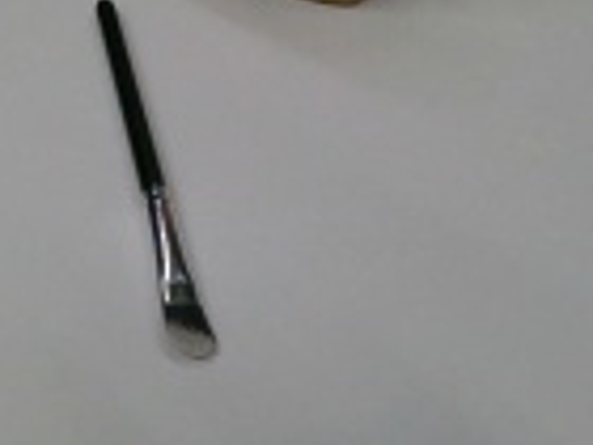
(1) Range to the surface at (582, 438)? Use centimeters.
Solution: Around 20.8 cm
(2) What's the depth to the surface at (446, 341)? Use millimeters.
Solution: Around 226 mm
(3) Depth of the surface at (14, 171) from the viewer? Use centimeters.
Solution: Around 26.4 cm
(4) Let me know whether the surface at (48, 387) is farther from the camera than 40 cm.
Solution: No
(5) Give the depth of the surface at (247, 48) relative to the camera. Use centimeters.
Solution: Around 30.8 cm
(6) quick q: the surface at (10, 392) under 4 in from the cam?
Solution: No
